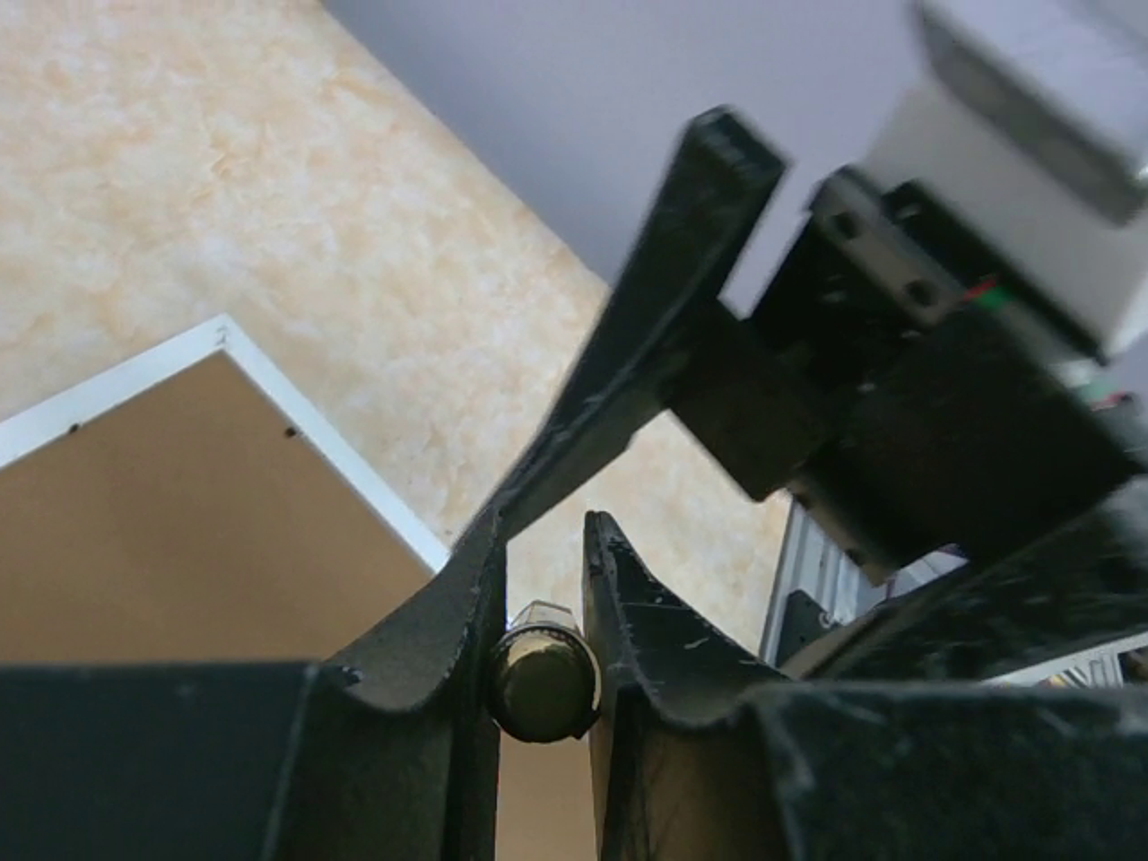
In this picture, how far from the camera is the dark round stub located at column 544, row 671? It's 9.8 centimetres away.
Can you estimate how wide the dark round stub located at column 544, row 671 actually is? About 1.3 centimetres.
